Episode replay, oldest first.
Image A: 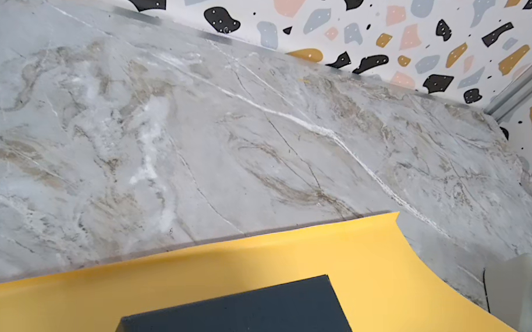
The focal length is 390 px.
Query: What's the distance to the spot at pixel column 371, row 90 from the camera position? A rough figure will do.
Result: 59 centimetres
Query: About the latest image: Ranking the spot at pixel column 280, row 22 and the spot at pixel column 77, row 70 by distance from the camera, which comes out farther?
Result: the spot at pixel column 280, row 22
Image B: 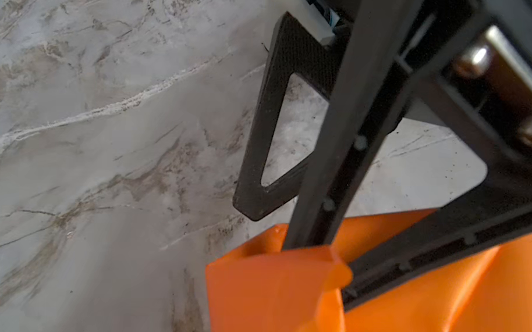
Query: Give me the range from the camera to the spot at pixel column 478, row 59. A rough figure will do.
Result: 8 centimetres
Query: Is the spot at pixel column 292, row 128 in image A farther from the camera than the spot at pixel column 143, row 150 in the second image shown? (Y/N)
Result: Y
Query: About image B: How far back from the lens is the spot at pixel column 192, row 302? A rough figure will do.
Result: 23 centimetres
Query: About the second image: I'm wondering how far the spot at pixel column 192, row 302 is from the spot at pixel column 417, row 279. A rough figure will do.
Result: 16 centimetres
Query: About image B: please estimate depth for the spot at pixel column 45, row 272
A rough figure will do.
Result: 25 centimetres
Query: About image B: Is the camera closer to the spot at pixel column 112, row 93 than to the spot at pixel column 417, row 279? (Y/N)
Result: N
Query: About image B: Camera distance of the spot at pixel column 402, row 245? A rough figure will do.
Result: 10 centimetres
